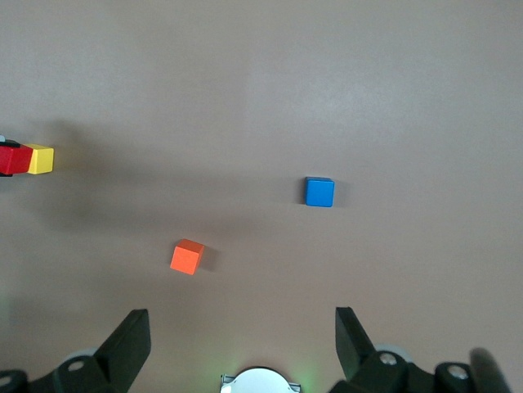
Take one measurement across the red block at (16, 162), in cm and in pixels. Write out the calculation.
True span ≈ 4.6 cm
Edges: (16, 147), (16, 173)
Span in pixels = 173 - 147 = 26 px
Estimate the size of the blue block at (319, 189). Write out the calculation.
True span ≈ 5.4 cm
Edges: (319, 206), (320, 178)
Span in pixels = √((320 - 319)² + (206 - 178)²) = 28 px
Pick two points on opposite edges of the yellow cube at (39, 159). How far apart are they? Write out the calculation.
True span ≈ 5.7 cm
Edges: (39, 145), (39, 173)
Span in pixels = 173 - 145 = 28 px
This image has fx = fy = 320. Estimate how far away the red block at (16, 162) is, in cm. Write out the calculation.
Depth = focal length × true span / span in pixels = 320 × 4.6 / 26 = 56.6 cm
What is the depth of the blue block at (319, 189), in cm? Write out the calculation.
Depth = focal length × true span / span in pixels = 320 × 5.4 / 28 = 61.7 cm
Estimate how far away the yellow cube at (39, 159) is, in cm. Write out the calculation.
Depth = focal length × true span / span in pixels = 320 × 5.7 / 28 = 65.1 cm
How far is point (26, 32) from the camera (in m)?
0.607
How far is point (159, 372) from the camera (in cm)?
75.0
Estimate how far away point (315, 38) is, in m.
0.583
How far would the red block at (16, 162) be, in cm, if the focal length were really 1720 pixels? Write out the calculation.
Depth = focal length × true span / span in pixels = 1720 × 4.6 / 26 = 304.3 cm
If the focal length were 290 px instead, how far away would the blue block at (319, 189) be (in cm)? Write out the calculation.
Depth = focal length × true span / span in pixels = 290 × 5.4 / 28 = 55.9 cm
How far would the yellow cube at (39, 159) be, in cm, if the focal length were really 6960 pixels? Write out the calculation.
Depth = focal length × true span / span in pixels = 6960 × 5.7 / 28 = 1416.9 cm
